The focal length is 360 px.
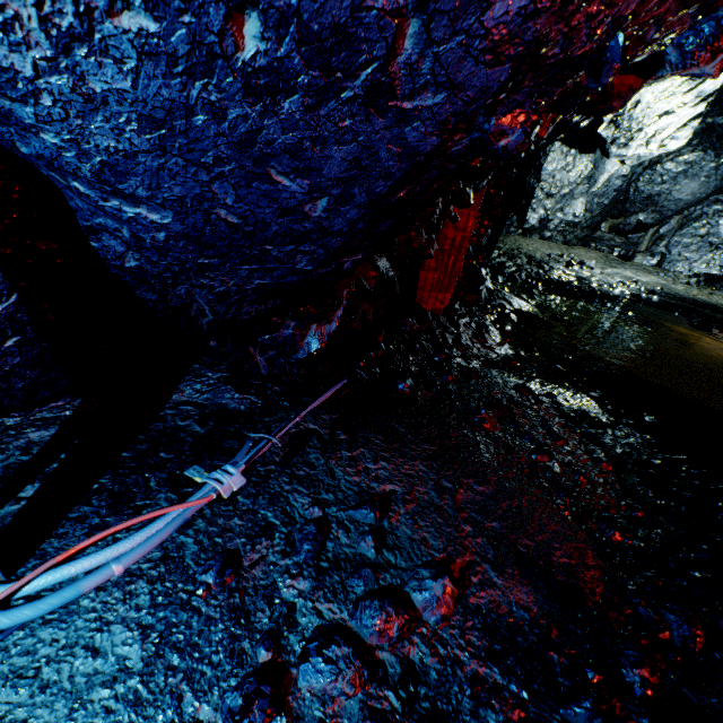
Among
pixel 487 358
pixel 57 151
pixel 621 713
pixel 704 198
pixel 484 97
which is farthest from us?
pixel 704 198

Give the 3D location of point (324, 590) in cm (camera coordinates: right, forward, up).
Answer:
(-21, 205, -130)

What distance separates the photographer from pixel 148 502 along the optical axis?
2.33 meters

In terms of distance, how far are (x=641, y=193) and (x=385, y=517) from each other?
1474cm

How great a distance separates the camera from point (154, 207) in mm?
1510

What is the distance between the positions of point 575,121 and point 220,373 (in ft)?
13.7

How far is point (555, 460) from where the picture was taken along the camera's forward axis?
335 centimetres

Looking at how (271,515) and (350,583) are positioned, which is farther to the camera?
(271,515)

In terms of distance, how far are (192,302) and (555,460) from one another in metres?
3.36

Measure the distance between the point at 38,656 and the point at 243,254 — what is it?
2086 mm

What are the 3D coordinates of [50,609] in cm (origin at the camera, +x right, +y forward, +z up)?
(-149, 173, -119)

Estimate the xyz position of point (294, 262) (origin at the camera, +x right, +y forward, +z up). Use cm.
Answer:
(-38, 205, 56)

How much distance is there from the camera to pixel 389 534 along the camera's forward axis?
7.97 ft

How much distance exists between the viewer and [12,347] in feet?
7.06

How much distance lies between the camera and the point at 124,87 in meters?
0.96

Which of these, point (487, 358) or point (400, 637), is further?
point (487, 358)

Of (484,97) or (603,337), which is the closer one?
(484,97)

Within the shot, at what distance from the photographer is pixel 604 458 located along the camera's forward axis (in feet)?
11.5

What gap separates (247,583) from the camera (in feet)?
6.64

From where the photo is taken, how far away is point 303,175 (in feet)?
4.46

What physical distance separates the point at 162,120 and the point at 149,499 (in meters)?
2.20

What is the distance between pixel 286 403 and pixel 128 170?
238 cm

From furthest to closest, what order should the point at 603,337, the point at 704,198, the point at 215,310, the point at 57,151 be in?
the point at 704,198 → the point at 603,337 → the point at 215,310 → the point at 57,151
